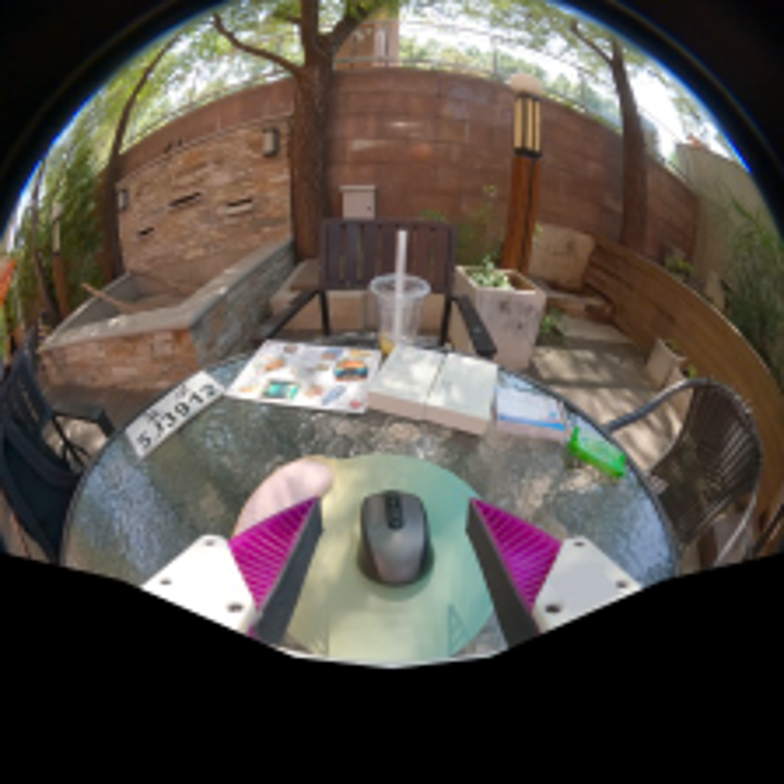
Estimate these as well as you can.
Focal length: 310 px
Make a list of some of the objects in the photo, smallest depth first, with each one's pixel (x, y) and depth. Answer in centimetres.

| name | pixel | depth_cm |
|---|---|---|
| green mouse pad | [337, 614] | 19.1 |
| black computer mouse | [393, 523] | 22.8 |
| bright green plastic object | [596, 453] | 30.8 |
| white box | [519, 411] | 36.8 |
| white box | [400, 386] | 37.9 |
| white box | [463, 390] | 37.9 |
| white number plate | [201, 390] | 39.9 |
| sticker sheet | [320, 376] | 43.6 |
| clear plastic cup | [383, 288] | 44.9 |
| dark wooden chair | [355, 253] | 102.7 |
| stone planter | [512, 316] | 152.6 |

